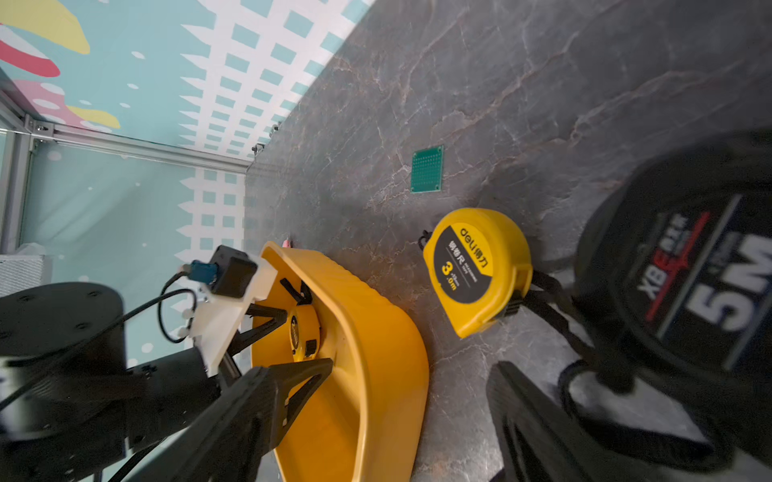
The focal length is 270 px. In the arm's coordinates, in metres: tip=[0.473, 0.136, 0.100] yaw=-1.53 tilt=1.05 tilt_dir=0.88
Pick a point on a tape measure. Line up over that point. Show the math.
Tape measure: at (475, 248)
Where the gripper would land: (508, 350)
Gap right in the image ~ 0.002 m
Gap up in the image ~ 0.050 m
Image right, in the arm's axes = (cos(yaw), sin(yaw)) = (cos(-1.53), sin(-1.53)) = (0.041, -0.999)
Image up, in the arm's axes = (-sin(yaw), cos(yaw)) = (0.999, 0.041)
Move = gap right * image right + gap up * image up = 0.002 * (0.041, -0.999) + 0.050 * (0.999, 0.041) = (0.050, 0.000) m
Goal = tip + move = (0.473, 0.136) + (0.050, 0.000) = (0.523, 0.136) m
Length of the move = sqrt(0.050**2 + 0.000**2) = 0.050 m
Lined up before moving (within 0.02 m)? 0.050 >= 0.02, so no
